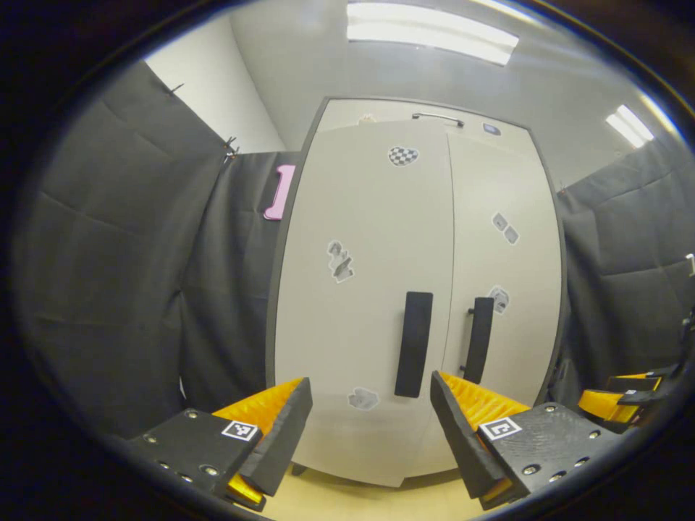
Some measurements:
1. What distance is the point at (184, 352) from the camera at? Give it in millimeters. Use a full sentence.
The scene depth at the point at (184, 352) is 789 millimetres.
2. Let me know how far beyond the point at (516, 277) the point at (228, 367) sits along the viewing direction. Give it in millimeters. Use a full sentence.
The depth gap between the point at (516, 277) and the farther point at (228, 367) is 559 millimetres.
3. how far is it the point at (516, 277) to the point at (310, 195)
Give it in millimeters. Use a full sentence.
As the crow flies, the point at (516, 277) to the point at (310, 195) is 350 millimetres.
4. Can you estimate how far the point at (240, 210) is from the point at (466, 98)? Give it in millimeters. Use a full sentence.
Measured point to point, the point at (466, 98) and the point at (240, 210) are 2139 millimetres apart.
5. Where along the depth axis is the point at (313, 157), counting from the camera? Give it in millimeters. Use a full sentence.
The picture puts the point at (313, 157) at a depth of 396 millimetres.
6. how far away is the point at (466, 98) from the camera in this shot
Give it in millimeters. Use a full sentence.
Measured from the camera, the point at (466, 98) is 1387 millimetres away.
